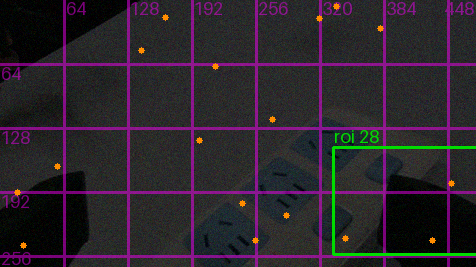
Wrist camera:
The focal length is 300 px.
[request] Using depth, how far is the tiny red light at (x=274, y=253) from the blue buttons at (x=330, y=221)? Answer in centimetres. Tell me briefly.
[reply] ~3.1cm
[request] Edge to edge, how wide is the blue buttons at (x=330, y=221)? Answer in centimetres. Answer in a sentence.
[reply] It's about 1.2cm across.
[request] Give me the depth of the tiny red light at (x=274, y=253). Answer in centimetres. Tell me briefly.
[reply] 14.3cm, roughly.
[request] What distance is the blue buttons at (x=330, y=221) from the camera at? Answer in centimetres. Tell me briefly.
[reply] 14.4cm, roughly.
